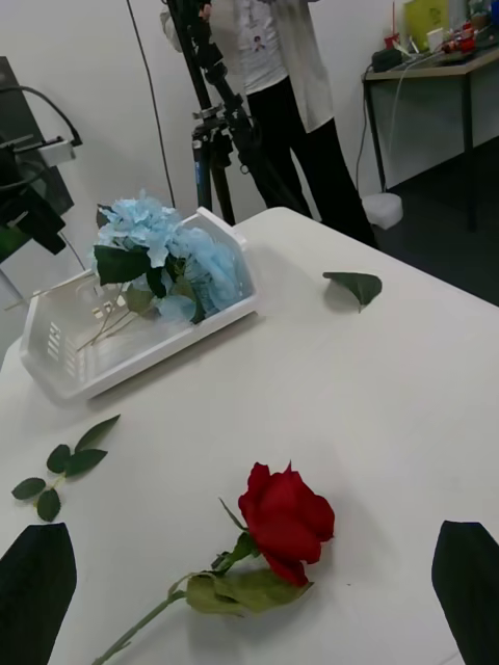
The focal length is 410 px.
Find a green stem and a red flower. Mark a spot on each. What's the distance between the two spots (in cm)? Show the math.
Green stem: pixel (124, 640), depth ≈ 33.3 cm
Red flower: pixel (285, 521), depth ≈ 30.7 cm
Difference in the image plane ≈ 17.2 cm
Depth difference = 33.3 - 30.7 = 2.6 cm
Total distance = √(difference in the image plane² + depth difference²) = √(17.2² + 2.6²) = 17.4 cm
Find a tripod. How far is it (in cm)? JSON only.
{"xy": [212, 149], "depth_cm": 109.3}
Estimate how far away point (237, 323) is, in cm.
65.7
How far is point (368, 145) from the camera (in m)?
2.384
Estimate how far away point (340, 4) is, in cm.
196.9
